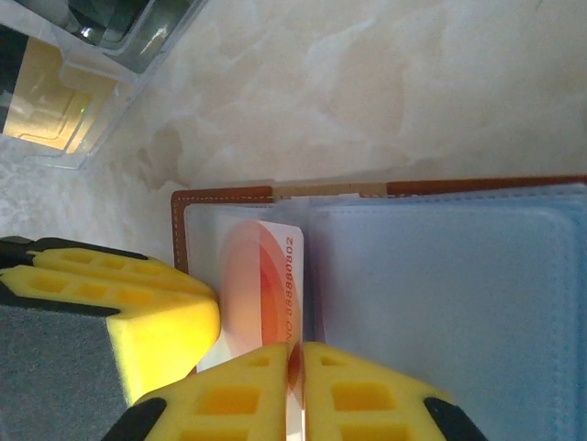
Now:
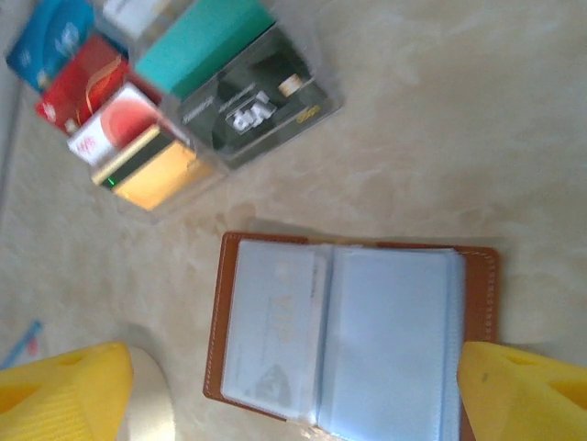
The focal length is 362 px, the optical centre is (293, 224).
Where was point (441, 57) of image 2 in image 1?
out of view
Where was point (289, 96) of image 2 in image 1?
out of view
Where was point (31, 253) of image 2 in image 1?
[1, 211]
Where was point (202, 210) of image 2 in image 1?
[123, 145]
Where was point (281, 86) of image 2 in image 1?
out of view
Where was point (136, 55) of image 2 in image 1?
out of view
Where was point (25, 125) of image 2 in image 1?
out of view
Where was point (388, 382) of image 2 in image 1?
out of view
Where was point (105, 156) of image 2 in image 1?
out of view
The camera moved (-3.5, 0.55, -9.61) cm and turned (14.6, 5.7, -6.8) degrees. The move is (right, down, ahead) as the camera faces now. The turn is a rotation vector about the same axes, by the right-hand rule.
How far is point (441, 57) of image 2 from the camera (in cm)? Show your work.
Match in image 1: out of view, so can't triangulate
Depth by eye ≈ 18.9 cm
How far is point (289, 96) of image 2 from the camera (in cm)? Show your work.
Match in image 1: out of view, so can't triangulate
Depth by eye ≈ 21.6 cm
